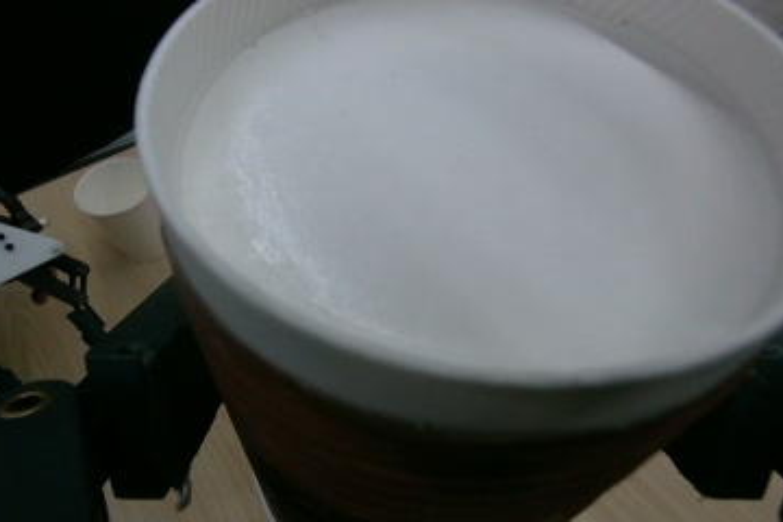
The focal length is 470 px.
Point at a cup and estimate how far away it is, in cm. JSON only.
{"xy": [114, 201], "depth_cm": 49.1}
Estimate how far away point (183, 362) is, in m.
0.071
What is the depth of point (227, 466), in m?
0.387
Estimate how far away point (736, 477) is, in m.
0.068
